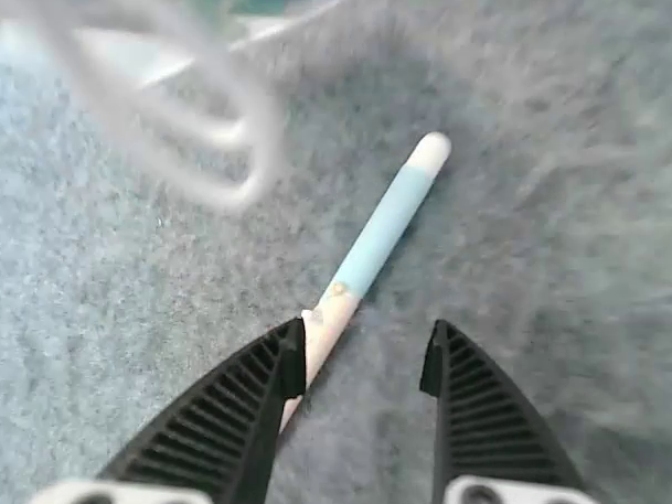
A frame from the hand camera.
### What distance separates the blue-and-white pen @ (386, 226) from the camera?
Around 16.9 centimeters.

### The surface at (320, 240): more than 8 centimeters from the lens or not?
Yes.

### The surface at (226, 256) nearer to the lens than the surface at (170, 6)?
Yes.

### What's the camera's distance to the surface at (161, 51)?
Around 25.6 centimeters.

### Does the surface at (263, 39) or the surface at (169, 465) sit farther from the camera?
The surface at (263, 39).

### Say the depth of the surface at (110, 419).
Around 20.4 centimeters.

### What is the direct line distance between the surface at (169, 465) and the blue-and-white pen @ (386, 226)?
Around 10.7 centimeters.

